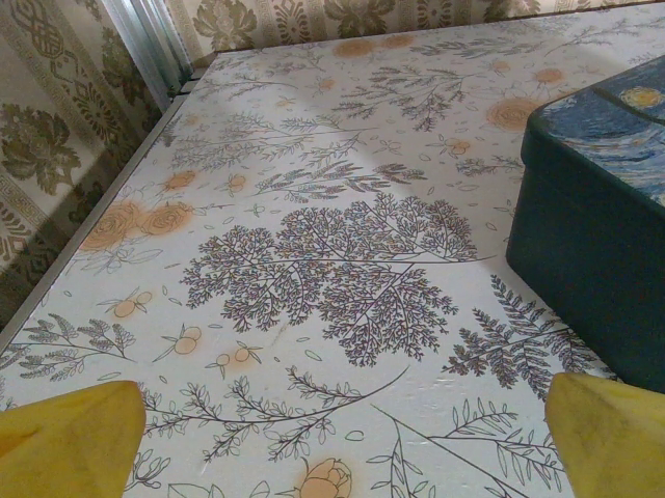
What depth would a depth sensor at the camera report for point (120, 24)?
0.397 meters

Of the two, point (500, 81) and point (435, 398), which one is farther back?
point (500, 81)

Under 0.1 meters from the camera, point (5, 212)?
no

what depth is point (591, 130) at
0.132 meters

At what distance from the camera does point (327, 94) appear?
0.331 meters

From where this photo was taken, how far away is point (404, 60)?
0.349 meters

